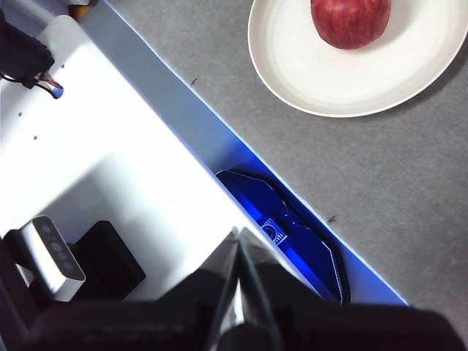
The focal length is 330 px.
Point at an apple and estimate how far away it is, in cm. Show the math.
Location: (351, 21)
Endpoints: (314, 25), (387, 25)
Size in pixels = 387 − 314 = 73 px
Real size ≈ 6.2 cm
Distance = focal length × real size / size in pixels = 330 × 6.2 / 73 = 28.0 cm
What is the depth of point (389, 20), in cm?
32.2
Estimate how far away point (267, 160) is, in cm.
34.1
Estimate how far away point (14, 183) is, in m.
0.435
